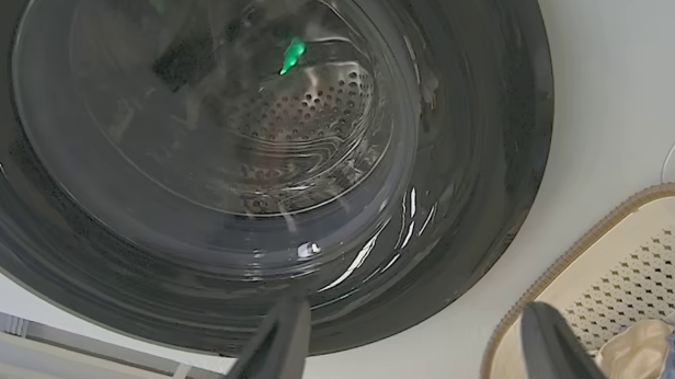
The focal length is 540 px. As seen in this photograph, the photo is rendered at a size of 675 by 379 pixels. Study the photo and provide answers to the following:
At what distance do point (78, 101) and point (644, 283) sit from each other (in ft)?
1.680

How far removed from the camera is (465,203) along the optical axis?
1.380 feet

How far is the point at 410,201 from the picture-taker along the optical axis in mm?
440

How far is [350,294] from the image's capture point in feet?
1.635

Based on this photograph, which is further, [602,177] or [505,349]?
[505,349]

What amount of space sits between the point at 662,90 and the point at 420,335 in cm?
33.1

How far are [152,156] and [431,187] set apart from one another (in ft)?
0.782

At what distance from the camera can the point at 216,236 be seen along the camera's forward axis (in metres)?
0.520

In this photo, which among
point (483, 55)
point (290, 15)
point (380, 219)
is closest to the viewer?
point (483, 55)

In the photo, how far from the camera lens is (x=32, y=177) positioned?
45.3 cm

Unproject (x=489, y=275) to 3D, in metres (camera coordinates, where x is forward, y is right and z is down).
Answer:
(0.518, 0.150, 0.085)

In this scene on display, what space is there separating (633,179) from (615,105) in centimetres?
7.9

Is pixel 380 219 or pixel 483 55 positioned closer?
pixel 483 55

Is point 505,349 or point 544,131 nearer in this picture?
point 544,131

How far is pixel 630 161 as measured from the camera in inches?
17.38

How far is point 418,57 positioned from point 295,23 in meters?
0.098

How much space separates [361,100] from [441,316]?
24.7 centimetres

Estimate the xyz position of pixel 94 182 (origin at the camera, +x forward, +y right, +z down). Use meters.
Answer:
(0.480, -0.201, -0.004)

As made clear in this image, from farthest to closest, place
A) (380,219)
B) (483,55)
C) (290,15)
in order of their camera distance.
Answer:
(380,219) → (290,15) → (483,55)

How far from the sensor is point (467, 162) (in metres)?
0.400

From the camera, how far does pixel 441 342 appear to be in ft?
1.890

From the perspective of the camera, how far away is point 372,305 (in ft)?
1.640

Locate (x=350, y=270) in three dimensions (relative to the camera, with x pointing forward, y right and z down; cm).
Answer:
(49.2, 1.2, 7.4)
